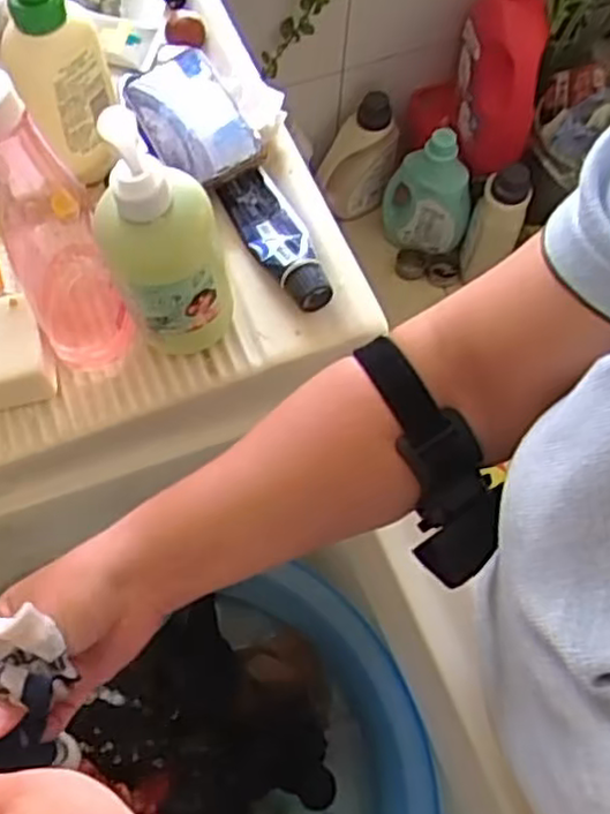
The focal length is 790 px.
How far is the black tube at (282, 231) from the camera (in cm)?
56.0
